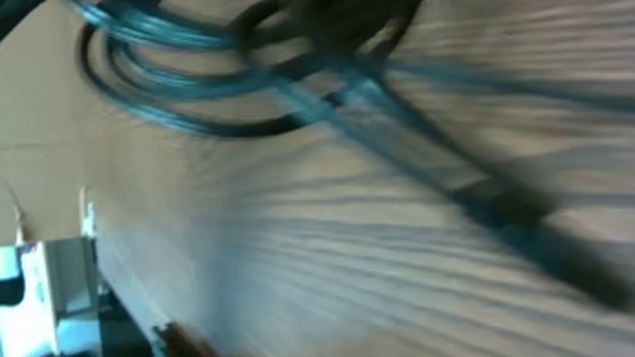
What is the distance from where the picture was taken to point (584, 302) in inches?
6.83

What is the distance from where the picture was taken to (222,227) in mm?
400

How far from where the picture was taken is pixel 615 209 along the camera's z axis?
16.3cm

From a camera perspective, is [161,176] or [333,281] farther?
[161,176]

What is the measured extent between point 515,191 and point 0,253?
4.770ft

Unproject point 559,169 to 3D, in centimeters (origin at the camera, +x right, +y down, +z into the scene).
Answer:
(6.4, -0.2, 17.5)

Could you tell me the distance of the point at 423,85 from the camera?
0.706 feet

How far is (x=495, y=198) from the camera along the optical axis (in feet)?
0.640

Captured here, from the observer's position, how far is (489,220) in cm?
19.8

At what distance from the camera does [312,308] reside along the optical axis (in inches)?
12.04

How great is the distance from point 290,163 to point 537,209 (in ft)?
0.477

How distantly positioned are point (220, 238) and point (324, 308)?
0.439 ft

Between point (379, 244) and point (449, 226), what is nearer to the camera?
point (449, 226)

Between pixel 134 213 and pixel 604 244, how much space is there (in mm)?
533

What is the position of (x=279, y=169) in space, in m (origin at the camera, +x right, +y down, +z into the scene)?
(-0.021, -0.005, 0.316)

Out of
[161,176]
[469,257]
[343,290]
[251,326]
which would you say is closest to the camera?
[469,257]

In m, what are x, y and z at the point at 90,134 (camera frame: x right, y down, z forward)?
(-0.322, -0.063, 0.806)

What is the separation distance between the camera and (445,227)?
216mm

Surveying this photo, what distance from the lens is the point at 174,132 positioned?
463 mm

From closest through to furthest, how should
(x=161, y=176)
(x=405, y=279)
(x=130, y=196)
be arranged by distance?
(x=405, y=279)
(x=161, y=176)
(x=130, y=196)

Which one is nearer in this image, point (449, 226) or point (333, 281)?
point (449, 226)

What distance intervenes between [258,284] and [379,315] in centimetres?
12.1
